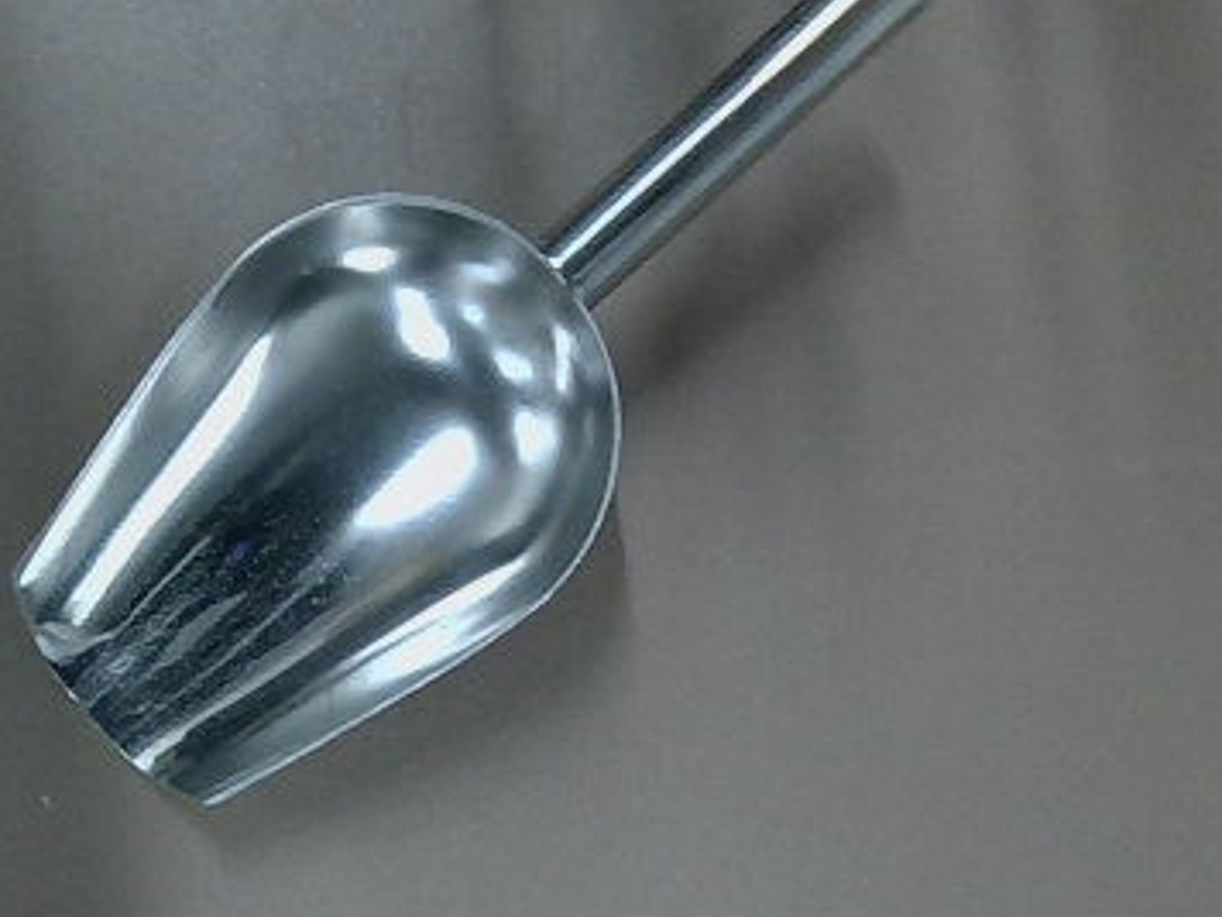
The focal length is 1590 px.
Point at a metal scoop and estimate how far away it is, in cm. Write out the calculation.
Position in the image: (334, 520)
Edge pixels: (336, 204), (621, 437)
Apparent span = √((621 - 336)² + (437 - 204)²) = 368 px
Actual span ≈ 7.7 cm
Depth = focal length · actual span / apparent span = 1590 · 7.7 / 368 = 33.3 cm
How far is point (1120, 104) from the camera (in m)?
0.370
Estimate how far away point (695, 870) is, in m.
0.371
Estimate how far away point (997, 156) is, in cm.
37.1
